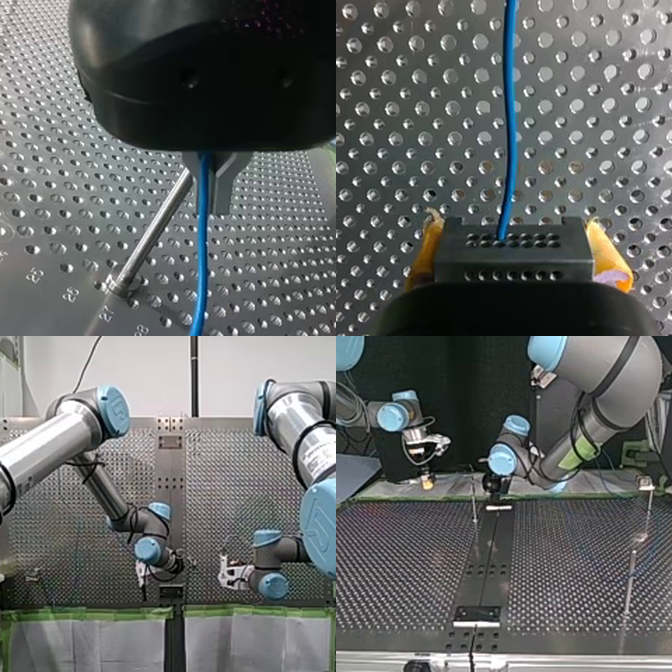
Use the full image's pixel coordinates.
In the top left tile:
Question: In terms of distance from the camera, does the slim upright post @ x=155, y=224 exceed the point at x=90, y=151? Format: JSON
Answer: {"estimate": false}

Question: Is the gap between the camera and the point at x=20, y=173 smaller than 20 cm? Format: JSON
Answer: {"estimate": false}

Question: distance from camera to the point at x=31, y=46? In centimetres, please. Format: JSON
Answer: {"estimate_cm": 47.4}

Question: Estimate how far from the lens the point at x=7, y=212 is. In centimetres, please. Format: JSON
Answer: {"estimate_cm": 23.9}

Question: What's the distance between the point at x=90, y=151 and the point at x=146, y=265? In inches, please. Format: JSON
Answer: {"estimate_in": 4.8}

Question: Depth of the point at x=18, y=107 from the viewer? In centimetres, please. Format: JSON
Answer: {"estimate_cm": 34.6}

